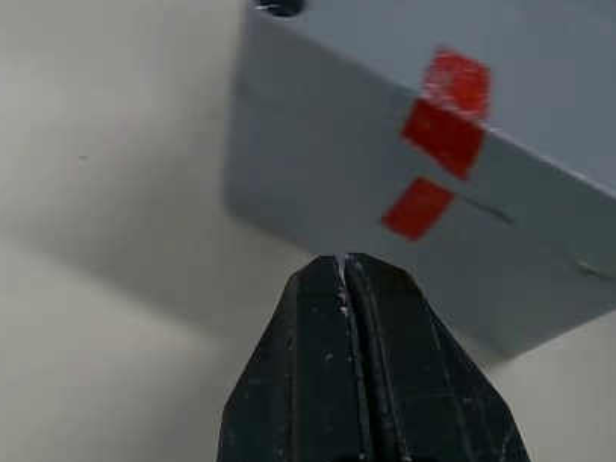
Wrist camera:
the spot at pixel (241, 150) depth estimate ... 108mm.
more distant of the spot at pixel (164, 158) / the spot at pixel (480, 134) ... The spot at pixel (164, 158).
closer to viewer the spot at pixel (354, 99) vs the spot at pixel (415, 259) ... The spot at pixel (354, 99).
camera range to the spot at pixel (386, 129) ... 90mm.
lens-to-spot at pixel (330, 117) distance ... 93mm.
